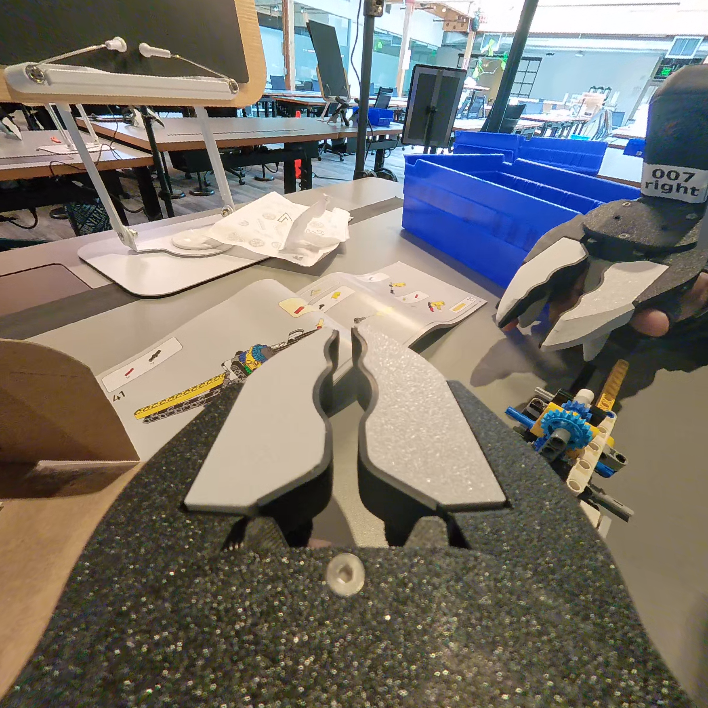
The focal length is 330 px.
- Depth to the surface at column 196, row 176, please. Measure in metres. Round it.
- 3.80 m
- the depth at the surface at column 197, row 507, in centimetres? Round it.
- 6 cm
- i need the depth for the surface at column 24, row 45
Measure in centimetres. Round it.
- 26 cm
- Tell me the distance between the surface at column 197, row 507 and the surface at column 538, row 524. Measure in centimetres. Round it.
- 6 cm
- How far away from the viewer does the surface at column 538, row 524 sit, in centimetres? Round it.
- 6 cm
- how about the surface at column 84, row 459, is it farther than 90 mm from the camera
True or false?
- True
